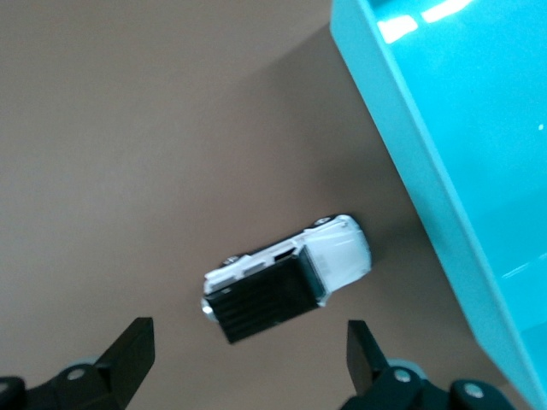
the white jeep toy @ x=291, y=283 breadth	5.6 centimeters
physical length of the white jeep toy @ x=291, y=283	14.2 centimeters
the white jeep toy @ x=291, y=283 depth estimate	22.7 centimeters
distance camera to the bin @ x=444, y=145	25.3 centimeters
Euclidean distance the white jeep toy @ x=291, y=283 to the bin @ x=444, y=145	15.8 centimeters
